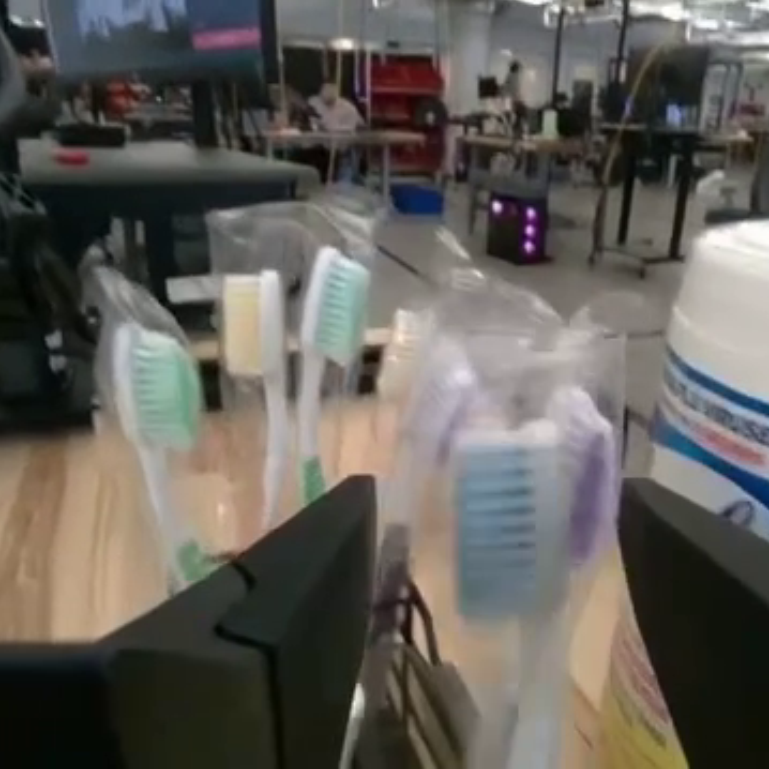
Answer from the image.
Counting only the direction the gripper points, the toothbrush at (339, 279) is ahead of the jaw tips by 10 cm.
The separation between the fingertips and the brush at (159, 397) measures 9 cm.
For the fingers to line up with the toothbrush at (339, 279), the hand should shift 4 cm to the left.
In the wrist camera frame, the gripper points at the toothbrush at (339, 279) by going up.
